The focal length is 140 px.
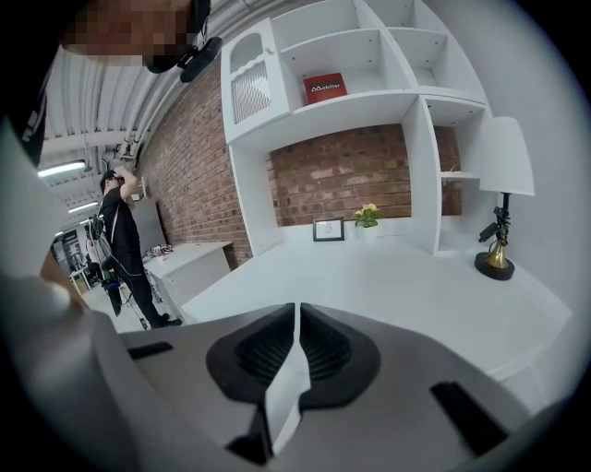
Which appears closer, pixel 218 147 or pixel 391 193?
pixel 391 193

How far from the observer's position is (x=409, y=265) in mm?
339

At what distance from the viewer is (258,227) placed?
2.133ft

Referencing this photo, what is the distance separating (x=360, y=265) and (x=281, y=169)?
667 mm

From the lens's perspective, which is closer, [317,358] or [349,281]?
[317,358]

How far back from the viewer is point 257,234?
0.64 meters

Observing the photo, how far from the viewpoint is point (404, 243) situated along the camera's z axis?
18.67 inches

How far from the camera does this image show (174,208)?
4.670 feet

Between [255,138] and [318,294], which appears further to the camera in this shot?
[255,138]

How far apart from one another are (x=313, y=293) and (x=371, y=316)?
14.5 centimetres

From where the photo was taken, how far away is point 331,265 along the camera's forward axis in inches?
17.35

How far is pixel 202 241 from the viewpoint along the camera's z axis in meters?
1.33

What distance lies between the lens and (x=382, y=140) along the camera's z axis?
1.738ft

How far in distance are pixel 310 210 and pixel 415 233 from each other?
1.753 feet

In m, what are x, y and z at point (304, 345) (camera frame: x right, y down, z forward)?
(0.006, 0.089, 0.095)

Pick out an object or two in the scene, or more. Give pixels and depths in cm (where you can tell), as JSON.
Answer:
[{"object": "lamp", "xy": [504, 184]}, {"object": "red box", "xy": [324, 88]}, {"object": "plant", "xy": [369, 215], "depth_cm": 52.7}]

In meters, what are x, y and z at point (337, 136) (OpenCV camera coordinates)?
(0.202, -0.495, 0.603)

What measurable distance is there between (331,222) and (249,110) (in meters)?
0.60
